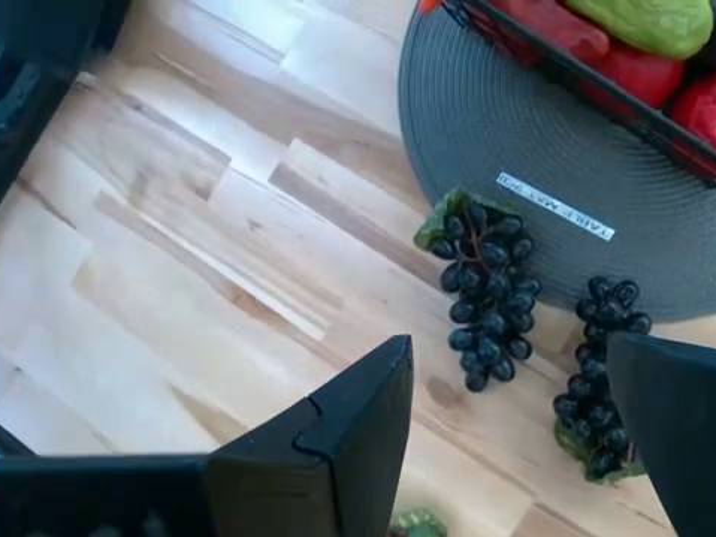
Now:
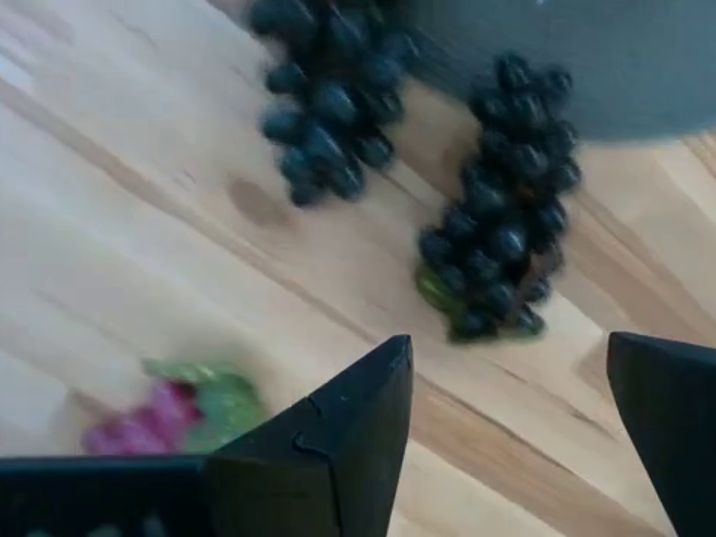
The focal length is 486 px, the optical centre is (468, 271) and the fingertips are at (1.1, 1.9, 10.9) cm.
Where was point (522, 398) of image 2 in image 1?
out of view
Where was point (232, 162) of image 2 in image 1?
[430, 366]
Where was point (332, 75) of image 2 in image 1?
[493, 309]
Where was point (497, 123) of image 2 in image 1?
[593, 319]
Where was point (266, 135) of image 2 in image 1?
[452, 347]
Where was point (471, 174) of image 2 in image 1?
[583, 355]
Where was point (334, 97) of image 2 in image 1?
[493, 320]
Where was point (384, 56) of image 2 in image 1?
[519, 292]
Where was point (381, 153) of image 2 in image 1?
[523, 350]
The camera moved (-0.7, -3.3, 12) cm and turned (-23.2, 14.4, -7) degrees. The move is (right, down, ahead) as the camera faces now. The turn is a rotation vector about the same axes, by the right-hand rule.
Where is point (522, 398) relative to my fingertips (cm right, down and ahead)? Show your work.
In image 1: out of view, so can't triangulate
Depth by eye ~ 30.7 cm
Right of the camera = (x - centre x) * depth / focal length = (522 - 468) * 30.7 / 486 = 3.4 cm
Down from the camera = (y - centre y) * depth / focal length = (398 - 271) * 30.7 / 486 = 8.0 cm
Offset = (right, down, depth) - fingertips = (3.4, 8.0, 30.7) - (1.1, 1.9, 10.9) = (2.3, 6.1, 19.8) cm
Would the fingertips close on that exact spot? no
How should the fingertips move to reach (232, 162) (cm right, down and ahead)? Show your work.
In image 1: (430, 366)
Lens distortion: small
Corrected for the turn = (430, 366) rotated by (23.2, -14.4, 7) degrees = (300, 152)
Disparity in x = 300 - 232 = 68 px
Pixels from centre = 300 - 468 = -168 px
Depth = (focal length * move right - pixels from centre * move ahead) / disparity = (486 * (-0.7) - (-168) * 12) / 68 = (-340.2 - (-2016)) / 68 = 1675.8 / 68 = 24.6 cm
Right of the camera = (x - centre x) * depth / focal length = (232 - 468) * 24.6 / 486 = -11.9 cm
Down from the camera = (y - centre y) * depth / focal length = (162 - 271) * 24.6 / 486 = -5.5 cm
Offset = (right, down, depth) - fingertips = (-11.9, -5.5, 24.6) - (1.1, 1.9, 10.9) = (-13.0, -7.4, 13.7) cm
Would the fingertips close on that exact spot? no
